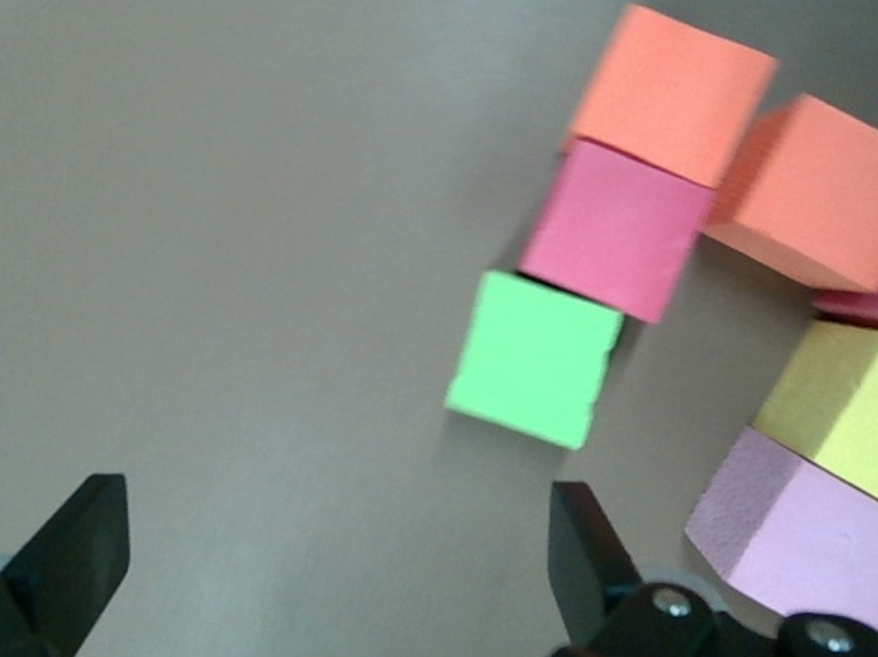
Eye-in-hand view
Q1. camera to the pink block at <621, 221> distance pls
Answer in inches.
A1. 11.8 in

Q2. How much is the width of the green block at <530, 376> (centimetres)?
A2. 5.8 cm

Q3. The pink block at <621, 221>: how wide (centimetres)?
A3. 6.1 cm

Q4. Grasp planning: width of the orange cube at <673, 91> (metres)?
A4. 0.065 m

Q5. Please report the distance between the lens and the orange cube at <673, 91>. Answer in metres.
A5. 0.299 m

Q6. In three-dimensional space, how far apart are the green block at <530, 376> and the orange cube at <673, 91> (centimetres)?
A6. 13.3 cm

